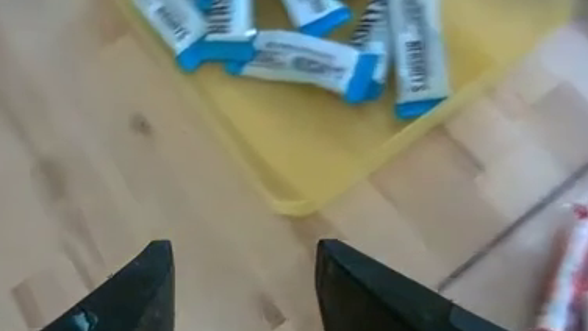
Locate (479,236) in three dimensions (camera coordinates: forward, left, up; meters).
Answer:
(0.303, -0.101, -0.040)

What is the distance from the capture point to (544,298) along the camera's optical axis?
0.291 meters

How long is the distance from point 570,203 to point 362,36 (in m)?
0.151

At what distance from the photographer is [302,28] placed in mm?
328

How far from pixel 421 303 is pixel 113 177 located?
0.271 metres

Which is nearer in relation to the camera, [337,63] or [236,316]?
[236,316]

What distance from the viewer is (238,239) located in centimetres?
30.1

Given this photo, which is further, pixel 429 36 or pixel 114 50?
pixel 114 50

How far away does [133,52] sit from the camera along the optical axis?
34.4 cm

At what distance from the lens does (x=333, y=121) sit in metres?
0.326

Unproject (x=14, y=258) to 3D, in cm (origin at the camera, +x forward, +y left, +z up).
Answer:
(29.5, 17.5, -5.8)

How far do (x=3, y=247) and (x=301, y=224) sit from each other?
18.8 cm

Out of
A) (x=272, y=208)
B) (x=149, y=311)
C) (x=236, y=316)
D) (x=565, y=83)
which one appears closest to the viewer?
(x=149, y=311)

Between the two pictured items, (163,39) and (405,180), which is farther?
(163,39)

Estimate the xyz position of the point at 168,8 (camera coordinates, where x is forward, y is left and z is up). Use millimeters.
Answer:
(338, 85, 106)

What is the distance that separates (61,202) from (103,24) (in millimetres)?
134

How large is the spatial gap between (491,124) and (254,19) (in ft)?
0.535

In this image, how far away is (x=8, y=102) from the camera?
332 mm

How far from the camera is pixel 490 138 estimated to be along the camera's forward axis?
1.059 feet

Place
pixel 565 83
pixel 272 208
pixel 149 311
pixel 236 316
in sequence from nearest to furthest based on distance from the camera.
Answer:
1. pixel 149 311
2. pixel 236 316
3. pixel 272 208
4. pixel 565 83

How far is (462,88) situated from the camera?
331mm

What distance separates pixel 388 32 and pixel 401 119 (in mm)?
54

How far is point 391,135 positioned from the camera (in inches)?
12.70
